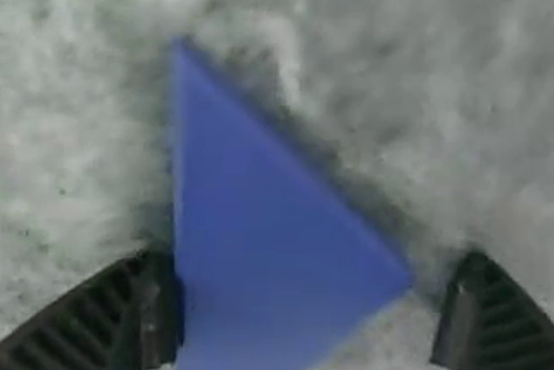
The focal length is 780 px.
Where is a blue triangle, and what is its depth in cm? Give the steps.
Position in the image: (282, 268)
Endpoints: (174, 253), (392, 249)
Span in the image = √((392 − 174)² + (253 − 249)²) = 218 px
Physical span ≈ 3.1 cm
Depth = focal length × physical span ÷ span in the image = 780 × 3.1 ÷ 218 = 11.1 cm
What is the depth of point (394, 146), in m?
0.11
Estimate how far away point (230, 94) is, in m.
0.11
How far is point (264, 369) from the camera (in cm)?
11.8
